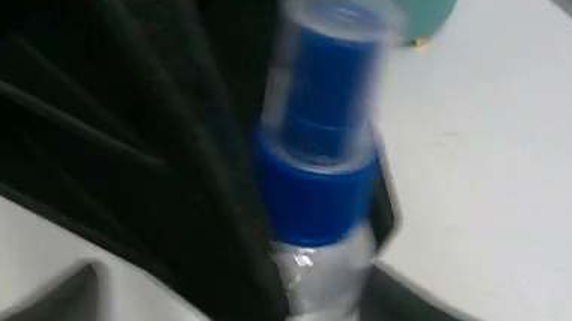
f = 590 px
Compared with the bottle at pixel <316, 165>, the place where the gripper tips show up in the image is lower.
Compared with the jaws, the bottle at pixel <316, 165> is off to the right.
